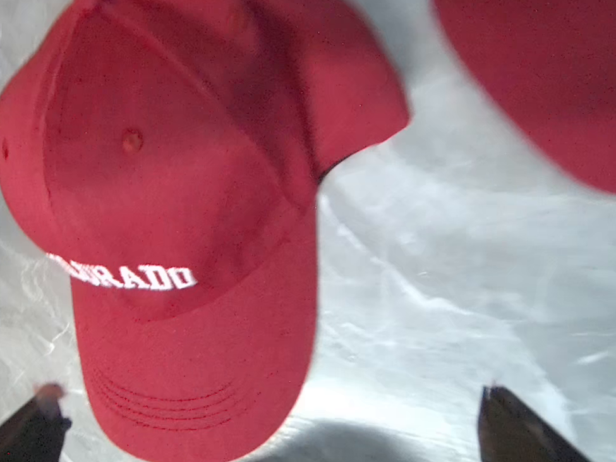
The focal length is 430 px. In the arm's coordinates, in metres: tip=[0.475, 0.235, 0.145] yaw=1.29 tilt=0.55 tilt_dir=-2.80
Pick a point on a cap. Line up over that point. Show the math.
Cap: pixel (202, 83)
Spot straight below the gripper: (360, 272)
Offset right in the picture ~ -0.046 m
Offset up in the picture ~ 0.078 m
Picture right, in the arm's axes = (cos(yaw), sin(yaw)) = (cos(1.29), sin(1.29)) = (0.277, 0.961)
Picture up, in the arm's axes = (-sin(yaw), cos(yaw)) = (-0.961, 0.277)
Move = offset right * picture right + offset up * picture up = -0.046 * (0.277, 0.961) + 0.078 * (-0.961, 0.277) = (-0.088, -0.023) m
Goal = tip + move = (0.475, 0.235) + (-0.088, -0.023) = (0.387, 0.212) m
Length of the move = sqrt((-0.088)**2 + (-0.023)**2) = 0.091 m
Lined up before the move (within 0.02 m)? 0.091 >= 0.02, so no
